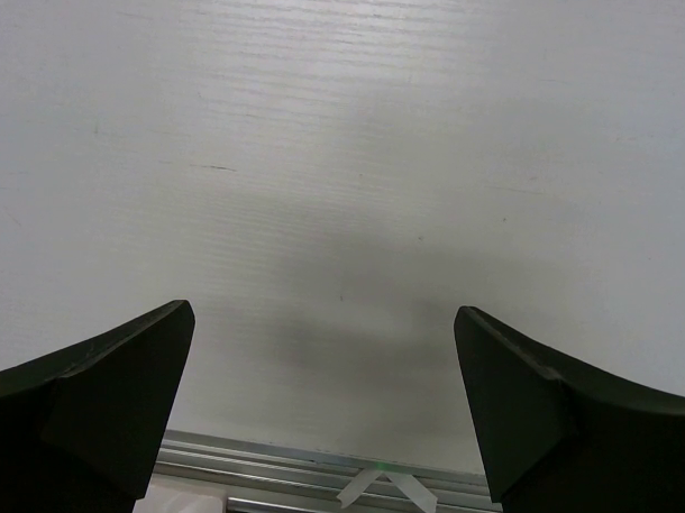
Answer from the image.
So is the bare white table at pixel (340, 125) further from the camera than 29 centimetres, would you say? No.
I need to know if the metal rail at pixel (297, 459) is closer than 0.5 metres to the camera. Yes.
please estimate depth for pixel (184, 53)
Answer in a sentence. Measured from the camera, pixel (184, 53) is 20.0 centimetres away.
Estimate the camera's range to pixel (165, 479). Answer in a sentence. The estimated depth of pixel (165, 479) from the camera is 27.0 centimetres.
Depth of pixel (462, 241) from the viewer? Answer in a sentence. The z-distance from the camera to pixel (462, 241) is 21.6 centimetres.
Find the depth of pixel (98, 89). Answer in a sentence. Pixel (98, 89) sits 20.7 centimetres from the camera.
